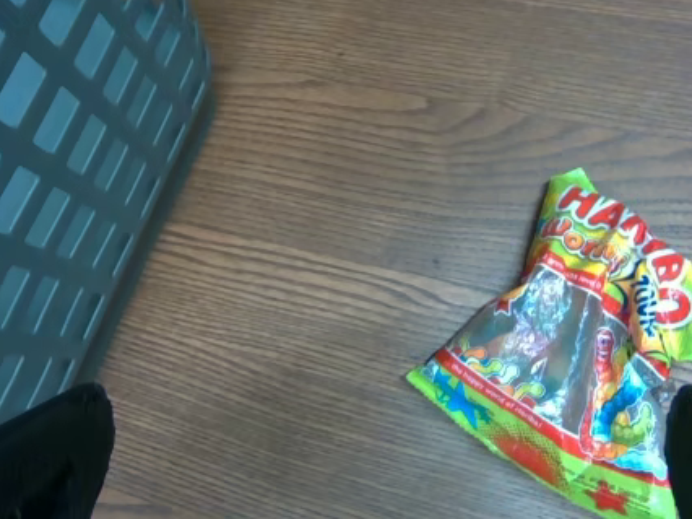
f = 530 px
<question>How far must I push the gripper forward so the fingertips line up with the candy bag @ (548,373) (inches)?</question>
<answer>5.3 in</answer>
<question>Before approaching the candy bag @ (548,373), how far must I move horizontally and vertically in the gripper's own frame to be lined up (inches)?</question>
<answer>right: 3.3 in / down: 4.3 in</answer>
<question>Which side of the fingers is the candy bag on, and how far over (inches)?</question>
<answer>right: 3.3 in</answer>
